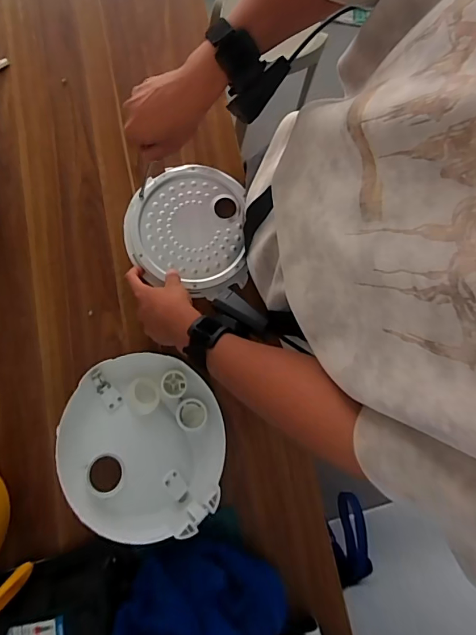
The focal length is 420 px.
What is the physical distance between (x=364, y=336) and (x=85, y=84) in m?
0.58

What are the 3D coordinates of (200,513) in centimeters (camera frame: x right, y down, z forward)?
(-5.3, 22.5, 56.0)

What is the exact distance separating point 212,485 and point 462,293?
42.4 centimetres

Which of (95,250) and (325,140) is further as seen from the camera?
(95,250)

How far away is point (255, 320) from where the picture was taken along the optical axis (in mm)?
472

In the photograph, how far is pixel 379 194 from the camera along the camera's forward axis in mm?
287

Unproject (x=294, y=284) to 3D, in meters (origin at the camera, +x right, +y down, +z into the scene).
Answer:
(0.046, -0.035, 0.376)

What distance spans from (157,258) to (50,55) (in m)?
0.40

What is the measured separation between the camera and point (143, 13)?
0.61 m

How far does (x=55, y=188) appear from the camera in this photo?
58.7 centimetres

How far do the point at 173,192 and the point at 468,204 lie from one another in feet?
1.47

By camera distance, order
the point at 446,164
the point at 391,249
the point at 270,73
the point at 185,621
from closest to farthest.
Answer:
the point at 446,164, the point at 391,249, the point at 270,73, the point at 185,621

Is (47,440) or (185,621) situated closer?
(185,621)

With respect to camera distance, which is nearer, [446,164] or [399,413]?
[446,164]

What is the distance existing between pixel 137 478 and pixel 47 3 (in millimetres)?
765

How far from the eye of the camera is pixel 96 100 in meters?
0.59

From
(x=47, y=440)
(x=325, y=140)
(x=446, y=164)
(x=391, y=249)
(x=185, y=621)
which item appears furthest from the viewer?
(x=47, y=440)

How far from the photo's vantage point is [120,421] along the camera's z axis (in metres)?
0.56

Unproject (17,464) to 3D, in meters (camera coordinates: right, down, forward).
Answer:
(-0.302, 0.188, 0.574)

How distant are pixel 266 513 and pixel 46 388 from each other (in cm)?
34.7

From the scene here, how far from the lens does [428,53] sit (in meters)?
0.24

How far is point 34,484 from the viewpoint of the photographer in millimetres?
574

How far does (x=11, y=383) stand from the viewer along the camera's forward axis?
0.58 m
